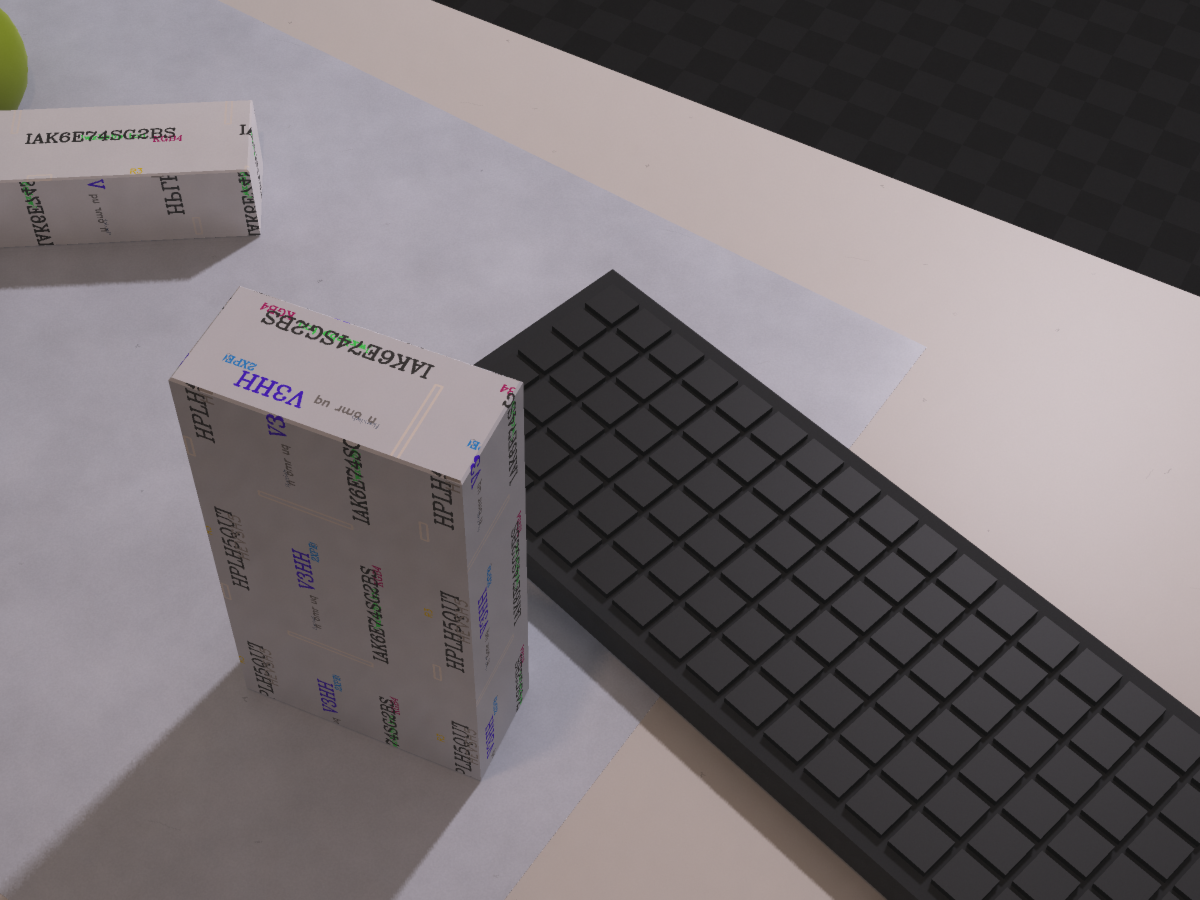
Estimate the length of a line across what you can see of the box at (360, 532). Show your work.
Real size ≈ 11.6 cm
Opposite edges: (192, 475), (526, 589)
Size in the image = √((526 - 192)² + (589 - 475)²) = 353 px
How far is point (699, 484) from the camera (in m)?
0.702
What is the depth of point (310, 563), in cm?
57.2
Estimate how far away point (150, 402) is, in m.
0.744
